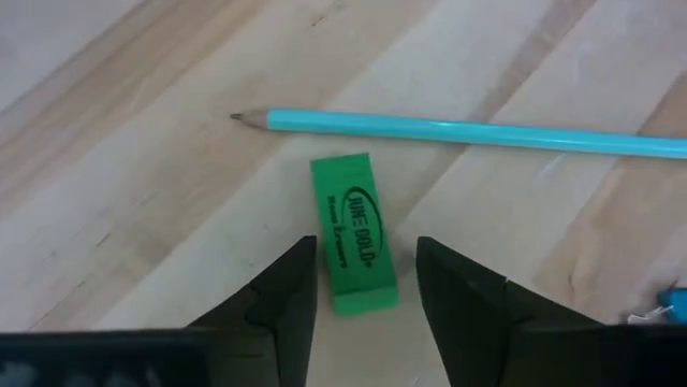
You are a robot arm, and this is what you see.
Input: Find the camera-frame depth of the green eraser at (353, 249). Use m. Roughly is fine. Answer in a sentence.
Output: In camera coordinates, the green eraser at (353, 249) has a depth of 0.10 metres.
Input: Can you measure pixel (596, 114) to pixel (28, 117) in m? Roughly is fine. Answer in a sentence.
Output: In the real scene, pixel (596, 114) and pixel (28, 117) are separated by 0.19 metres, point to point.
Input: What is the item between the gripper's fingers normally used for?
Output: Rubbing out pencil marks
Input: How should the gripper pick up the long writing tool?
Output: Grip it gently around the middle of its shaft and keep its sharp point from hitting anything.
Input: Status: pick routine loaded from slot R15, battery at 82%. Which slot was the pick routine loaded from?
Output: The pick routine was loaded from slot R15.
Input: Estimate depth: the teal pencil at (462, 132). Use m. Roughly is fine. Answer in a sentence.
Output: The teal pencil at (462, 132) lies at roughly 0.12 metres from the camera.
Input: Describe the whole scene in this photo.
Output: A green eraser with dark printing lies on a pale wooden surface, between the two black fingers of a gripper. A light blue pencil lies beyond it, and part of a small blue object with silver metal shows at the right edge.
